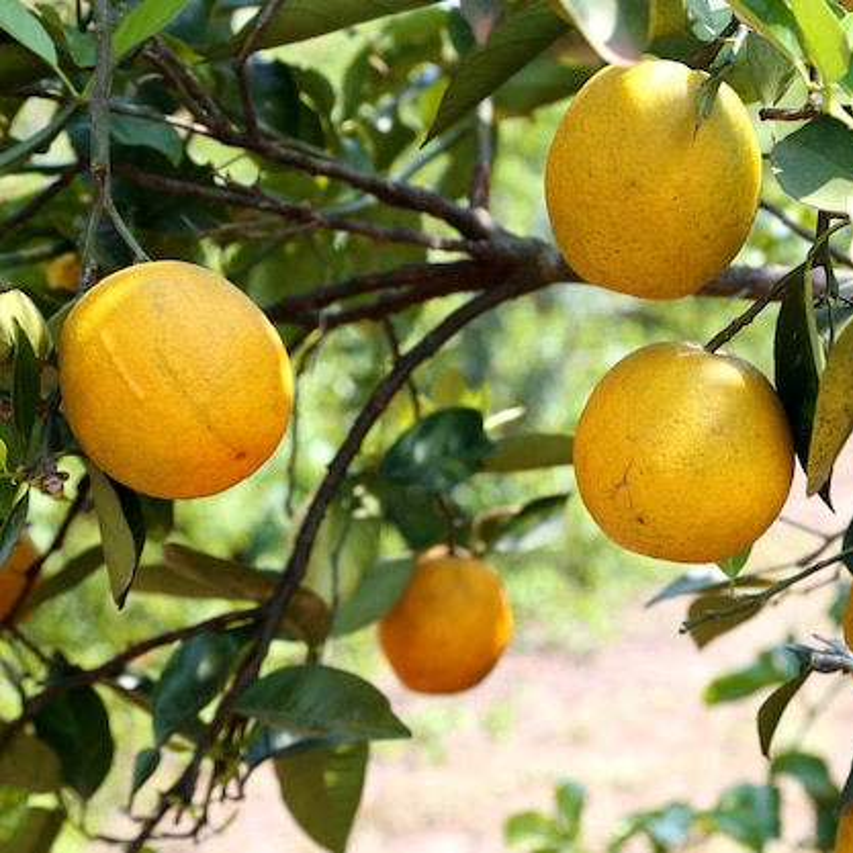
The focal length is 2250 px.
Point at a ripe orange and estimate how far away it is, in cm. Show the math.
Pixel: (651, 181)
Opposite edges: (645, 297), (661, 60)
Apparent size = sqrt((661 - 645)^2 + (297 - 60)^2) = 238 px
True size ≈ 8.0 cm
Distance from the camera = focal length * true size / apparent size = 2250 * 8.0 / 238 = 75.6 cm
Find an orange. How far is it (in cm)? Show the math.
Pixel: (174, 379)
Opposite edges: (95, 287), (250, 473)
Apparent size = sqrt((250 - 95)^2 + (473 - 287)^2) = 242 px
True size ≈ 8.4 cm
Distance from the camera = focal length * true size / apparent size = 2250 * 8.4 / 242 = 78.1 cm
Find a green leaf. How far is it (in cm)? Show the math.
Pixel: (798, 358)
Opposite edges: (796, 268), (802, 463)
Apparent size = sqrt((802 - 796)^2 + (463 - 268)^2) = 195 px
True size ≈ 6.8 cm
Distance from the camera = focal length * true size / apparent size = 2250 * 6.8 / 195 = 78.5 cm
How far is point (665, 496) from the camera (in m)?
0.757
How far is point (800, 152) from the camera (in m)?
0.754
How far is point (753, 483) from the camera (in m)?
0.761
